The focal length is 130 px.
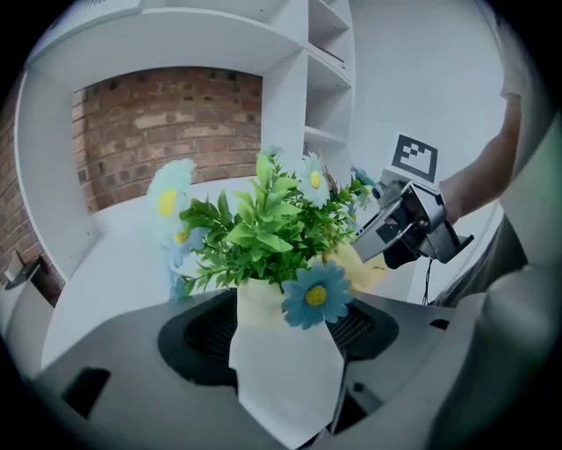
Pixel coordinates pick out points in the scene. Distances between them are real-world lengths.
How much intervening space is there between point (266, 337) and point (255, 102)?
30.21 inches

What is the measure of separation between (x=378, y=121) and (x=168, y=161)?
806mm

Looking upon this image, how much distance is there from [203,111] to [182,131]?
0.370ft

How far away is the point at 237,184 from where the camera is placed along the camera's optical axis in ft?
1.704

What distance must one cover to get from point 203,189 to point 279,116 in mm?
375

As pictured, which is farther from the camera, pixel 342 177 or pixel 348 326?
pixel 342 177

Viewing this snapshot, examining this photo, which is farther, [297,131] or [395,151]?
[297,131]

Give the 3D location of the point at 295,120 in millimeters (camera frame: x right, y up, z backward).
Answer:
(40, 305, -333)

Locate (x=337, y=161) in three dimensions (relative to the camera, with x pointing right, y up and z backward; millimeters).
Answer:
(250, 283, -540)

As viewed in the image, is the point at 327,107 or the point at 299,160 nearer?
the point at 299,160

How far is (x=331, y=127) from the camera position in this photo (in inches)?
19.71

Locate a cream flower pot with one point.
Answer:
[290,378]

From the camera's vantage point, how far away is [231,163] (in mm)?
537

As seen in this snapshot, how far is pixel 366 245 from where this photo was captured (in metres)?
0.140

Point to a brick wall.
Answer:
(168, 124)

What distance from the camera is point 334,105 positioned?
1.468 ft

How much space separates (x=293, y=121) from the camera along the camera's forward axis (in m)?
0.338

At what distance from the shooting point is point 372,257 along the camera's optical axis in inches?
5.35

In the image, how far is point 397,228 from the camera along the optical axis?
4.67 inches
